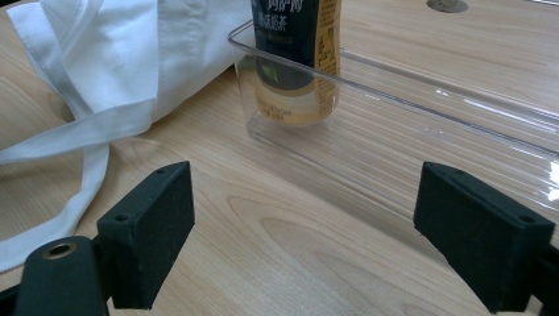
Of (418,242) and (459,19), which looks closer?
(418,242)

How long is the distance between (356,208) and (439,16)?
0.304m

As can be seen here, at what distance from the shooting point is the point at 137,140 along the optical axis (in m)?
0.229

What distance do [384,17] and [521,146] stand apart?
0.298 m

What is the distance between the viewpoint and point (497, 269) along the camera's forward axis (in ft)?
0.226

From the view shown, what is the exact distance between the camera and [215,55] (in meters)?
0.224

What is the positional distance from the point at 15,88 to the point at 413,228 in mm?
378

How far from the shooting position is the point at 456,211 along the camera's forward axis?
0.081 metres

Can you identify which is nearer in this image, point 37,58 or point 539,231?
point 539,231

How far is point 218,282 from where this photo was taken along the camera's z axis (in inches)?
6.09

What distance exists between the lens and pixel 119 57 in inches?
10.61

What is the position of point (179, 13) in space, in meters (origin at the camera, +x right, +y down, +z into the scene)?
(-0.072, -0.104, 0.206)

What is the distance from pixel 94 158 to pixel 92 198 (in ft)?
0.104

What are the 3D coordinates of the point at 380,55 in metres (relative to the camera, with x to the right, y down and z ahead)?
(0.105, -0.106, 0.296)

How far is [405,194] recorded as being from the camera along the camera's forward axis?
18.5 cm

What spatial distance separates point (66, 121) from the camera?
24.8 centimetres

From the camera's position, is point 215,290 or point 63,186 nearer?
point 215,290
